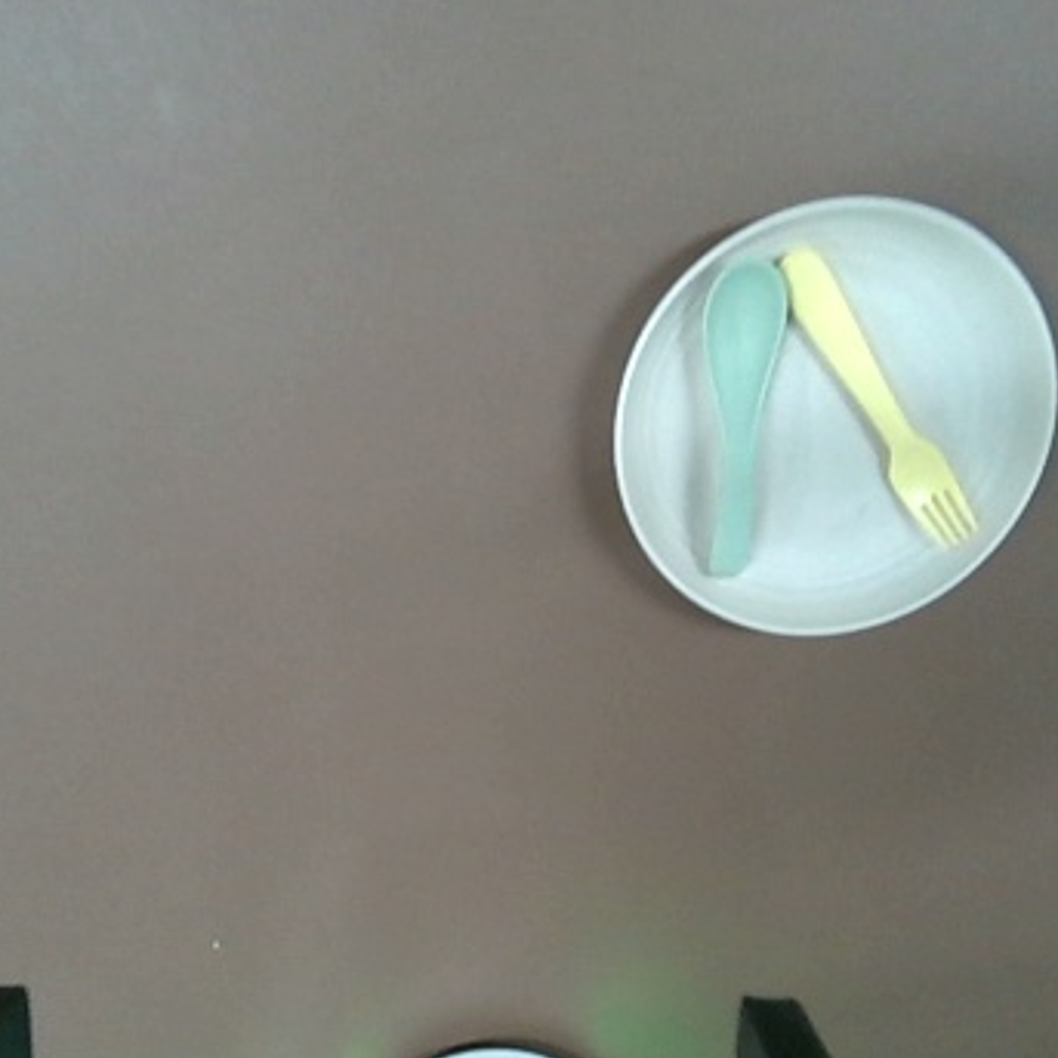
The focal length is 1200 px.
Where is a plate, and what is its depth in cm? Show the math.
Location: (948, 309)
Edges: (618, 416), (1053, 416)
Size in the image = 1053 − 618 = 435 px
Real size ≈ 19.8 cm
Depth = focal length × real size ÷ size in the image = 1200 × 19.8 ÷ 435 = 54.6 cm
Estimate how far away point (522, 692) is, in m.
0.605
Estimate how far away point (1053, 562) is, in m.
0.582
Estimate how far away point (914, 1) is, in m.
0.487
